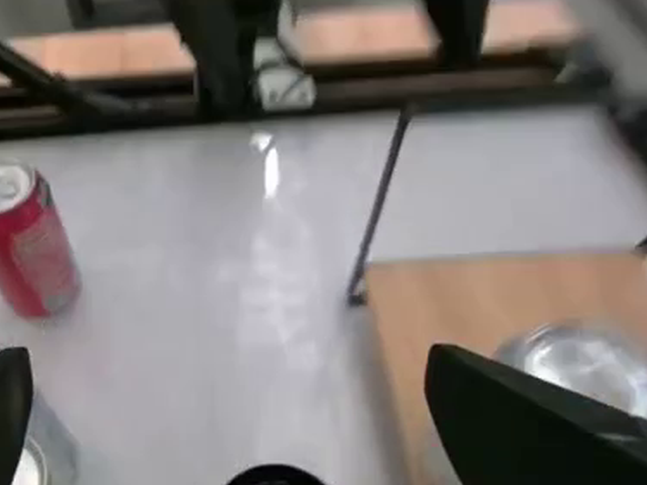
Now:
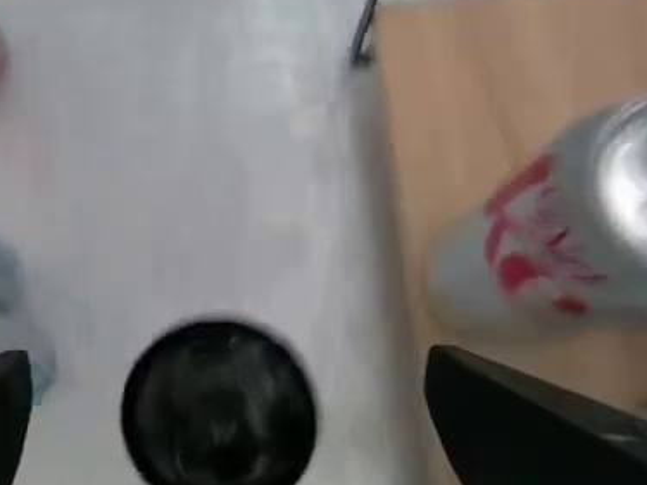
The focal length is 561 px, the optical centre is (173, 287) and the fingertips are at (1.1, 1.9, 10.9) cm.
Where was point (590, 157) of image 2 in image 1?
[518, 360]
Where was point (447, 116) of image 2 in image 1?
[426, 343]
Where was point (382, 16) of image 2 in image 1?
[369, 272]
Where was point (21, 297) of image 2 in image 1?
[77, 481]
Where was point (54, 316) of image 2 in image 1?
out of view
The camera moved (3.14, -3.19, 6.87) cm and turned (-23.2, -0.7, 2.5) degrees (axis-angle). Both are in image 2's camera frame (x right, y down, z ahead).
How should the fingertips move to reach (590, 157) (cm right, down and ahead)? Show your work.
Match in image 1: (518, 360)
Lens distortion: small
Corrected for the turn = (518, 360) rotated by (23.2, 0.7, -2.5) degrees = (538, 112)
Disparity in x = 538 - 590 = -52 px
Pixels from centre = 538 - 173 = 365 px
Depth = (focal length * move right - pixels from centre * move ahead) / disparity = (561 * 3.14 - 365 * 6.87) / (-52) = (1761.54 - 2507.55) / (-52) = -746.01 / (-52) = 14.3 cm
Right of the camera ≈ 10.8 cm
Down from the camera ≈ -3.4 cm
Offset = (right, down, depth) - fingertips = (10.8, -3.4, 14.3) - (1.1, 1.9, 10.9) = (9.7, -5.3, 3.4) cm
Would closing now pinch that exact spot? no
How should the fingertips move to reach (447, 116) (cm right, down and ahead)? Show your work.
Match in image 1: (426, 343)
Lens distortion: small, but the point shifts too little to triangulate reliably
Depth by eye ≈ 27.5 cm
Right of the camera ≈ 13.6 cm
Down from the camera ≈ -8.4 cm
Offset = (right, down, depth) - fingertips = (13.6, -8.4, 27.5) - (1.1, 1.9, 10.9) = (12.5, -10.3, 16.6) cm
Would closing now pinch that exact spot? no
